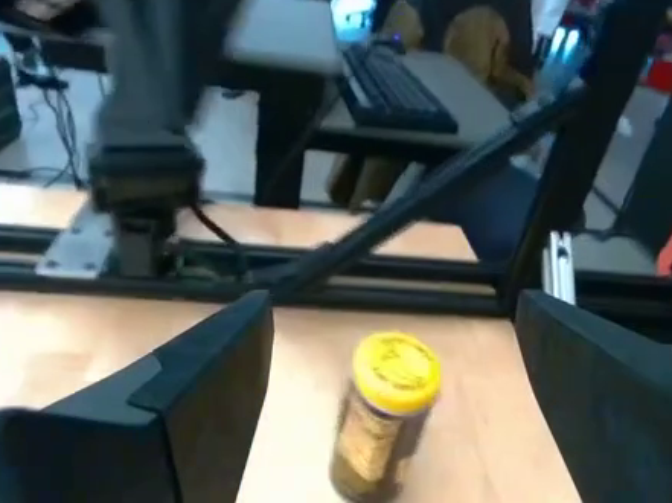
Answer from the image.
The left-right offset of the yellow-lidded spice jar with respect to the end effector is 0.6 inches right.
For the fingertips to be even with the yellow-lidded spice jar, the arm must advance 4.8 inches.
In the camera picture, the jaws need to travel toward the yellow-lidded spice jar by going down.
